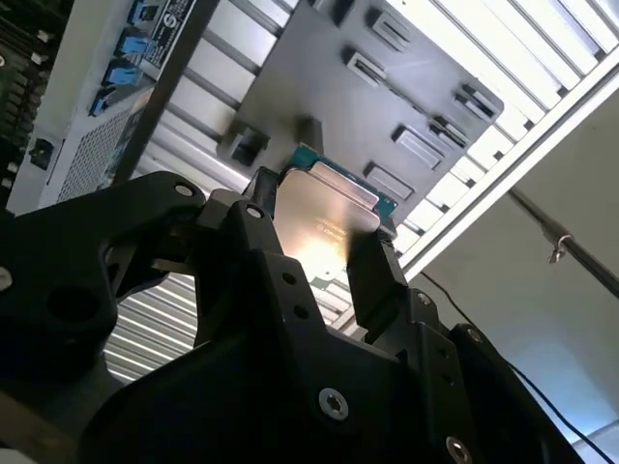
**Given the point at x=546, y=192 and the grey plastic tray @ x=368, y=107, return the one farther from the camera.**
Depth comparison of the point at x=546, y=192 and the grey plastic tray @ x=368, y=107: the farther is the point at x=546, y=192.

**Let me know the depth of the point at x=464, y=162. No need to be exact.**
From the viewpoint of this photo, the point at x=464, y=162 is 413 millimetres away.

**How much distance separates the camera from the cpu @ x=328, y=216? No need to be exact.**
Measured from the camera, the cpu @ x=328, y=216 is 137 millimetres away.

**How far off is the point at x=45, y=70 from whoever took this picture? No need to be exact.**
The scene depth at the point at x=45, y=70 is 336 millimetres.

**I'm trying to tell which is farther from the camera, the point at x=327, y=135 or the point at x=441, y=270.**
Looking at the point at x=327, y=135 and the point at x=441, y=270, the one further back is the point at x=441, y=270.

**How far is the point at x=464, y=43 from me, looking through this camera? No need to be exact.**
As far as I can tell, the point at x=464, y=43 is 352 millimetres from the camera.

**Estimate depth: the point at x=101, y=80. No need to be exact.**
Seen from the camera, the point at x=101, y=80 lies at a depth of 219 millimetres.

